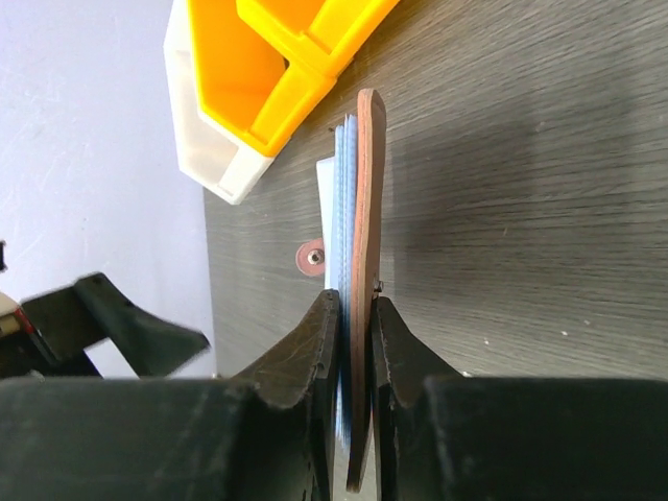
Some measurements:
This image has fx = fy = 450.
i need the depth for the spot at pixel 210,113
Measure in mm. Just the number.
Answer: 357
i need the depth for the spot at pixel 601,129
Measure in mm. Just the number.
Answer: 158
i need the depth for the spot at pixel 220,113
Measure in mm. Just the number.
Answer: 357
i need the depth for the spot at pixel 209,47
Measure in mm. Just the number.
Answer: 362
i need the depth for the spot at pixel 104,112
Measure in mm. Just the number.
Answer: 731
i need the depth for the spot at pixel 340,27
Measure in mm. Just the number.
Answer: 241
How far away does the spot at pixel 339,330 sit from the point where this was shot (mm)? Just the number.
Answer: 116
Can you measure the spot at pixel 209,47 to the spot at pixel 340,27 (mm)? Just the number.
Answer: 163
